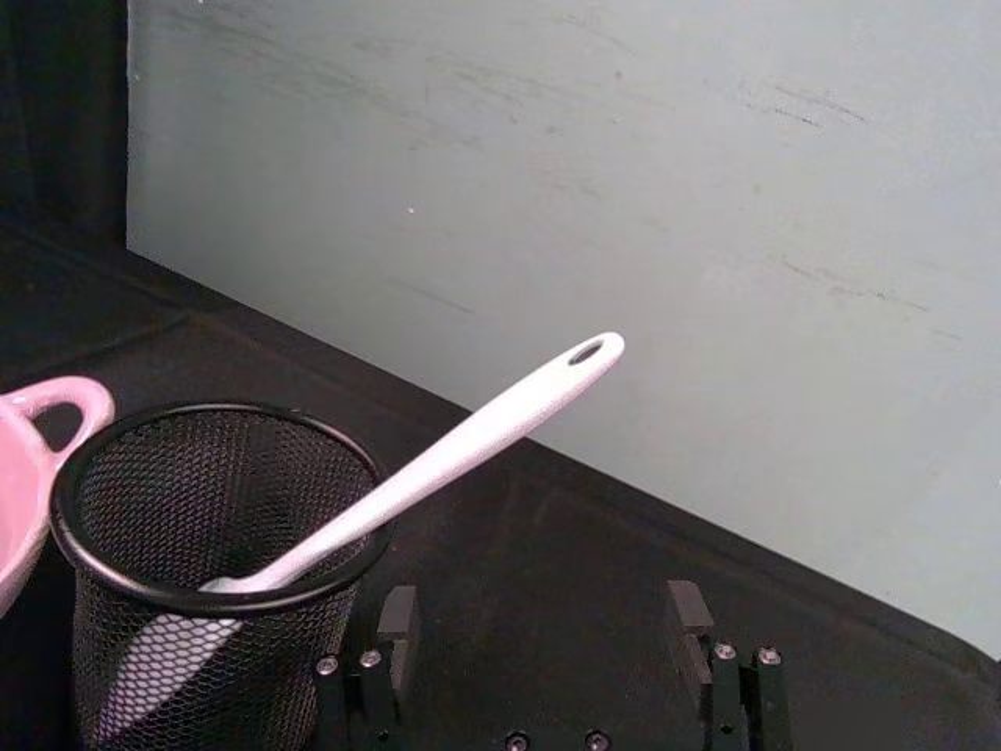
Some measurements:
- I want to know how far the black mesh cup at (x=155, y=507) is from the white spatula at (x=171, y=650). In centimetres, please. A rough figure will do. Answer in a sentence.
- The estimated distance from the white spatula at (x=171, y=650) to the black mesh cup at (x=155, y=507) is 6 cm.
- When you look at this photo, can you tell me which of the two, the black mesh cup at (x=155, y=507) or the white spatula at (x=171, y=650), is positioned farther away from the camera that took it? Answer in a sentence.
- Between the white spatula at (x=171, y=650) and the black mesh cup at (x=155, y=507), the one that lies farther from the camera is the black mesh cup.
